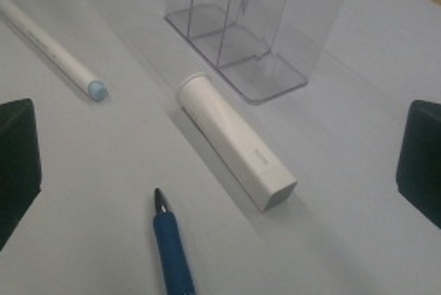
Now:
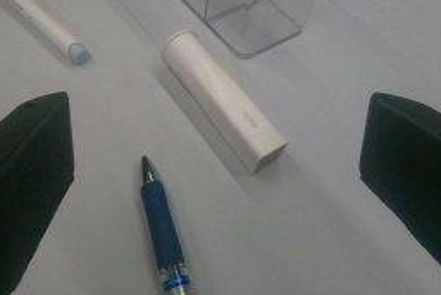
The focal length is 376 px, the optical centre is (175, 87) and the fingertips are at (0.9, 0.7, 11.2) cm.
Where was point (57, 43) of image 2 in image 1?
[78, 81]
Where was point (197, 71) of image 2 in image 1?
[210, 111]
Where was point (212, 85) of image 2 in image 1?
[224, 124]
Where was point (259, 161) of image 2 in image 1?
[269, 198]
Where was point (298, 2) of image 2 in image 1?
[304, 57]
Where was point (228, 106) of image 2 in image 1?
[239, 143]
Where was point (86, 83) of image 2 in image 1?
[104, 119]
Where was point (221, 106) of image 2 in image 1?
[233, 143]
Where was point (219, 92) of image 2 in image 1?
[231, 130]
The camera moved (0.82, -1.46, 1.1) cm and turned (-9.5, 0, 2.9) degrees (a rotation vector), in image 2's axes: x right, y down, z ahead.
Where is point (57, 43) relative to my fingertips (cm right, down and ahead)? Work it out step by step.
In image 1: (78, 81)
Lens distortion: small
Without the rotation = (78, 81) rotated by (9.5, 0, -2.9) degrees = (75, 23)
Disparity in y = 23 - 43 = -20 px
Pixels from centre = 23 - 87 = -64 px
Depth = (focal length * move down - pixels from centre * move ahead) / disparity = (376 * (-1.46) - (-64) * 1.1) / (-20) = (-548.96 - (-70.4)) / (-20) = -478.56 / (-20) = 23.9 cm
Right of the camera = (x - centre x) * depth / focal length = (57 - 175) * 23.9 / 376 = -7.5 cm
Down from the camera = (y - centre y) * depth / focal length = (43 - 87) * 23.9 / 376 = -2.8 cm
Offset = (right, down, depth) - fingertips = (-7.5, -2.8, 23.9) - (0.9, 0.7, 11.2) = (-8.4, -3.5, 12.7) cm
Between the fingers? no
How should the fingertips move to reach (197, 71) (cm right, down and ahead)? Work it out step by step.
In image 1: (210, 111)
Lens distortion: small
Without the rotation = (210, 111) rotated by (9.5, 0, -2.9) degrees = (210, 47)
Disparity in y = 47 - 71 = -24 px
Pixels from centre = 47 - 87 = -40 px
Depth = (focal length * move down - pixels from centre * move ahead) / disparity = (376 * (-1.46) - (-40) * 1.1) / (-24) = (-548.96 - (-44)) / (-24) = -504.96 / (-24) = 21.0 cm
Right of the camera = (x - centre x) * depth / focal length = (197 - 175) * 21.0 / 376 = 1.2 cm
Down from the camera = (y - centre y) * depth / focal length = (71 - 87) * 21.0 / 376 = -0.9 cm
Offset = (right, down, depth) - fingertips = (1.2, -0.9, 21.0) - (0.9, 0.7, 11.2) = (0.3, -1.6, 9.8) cm
Between the fingers? no
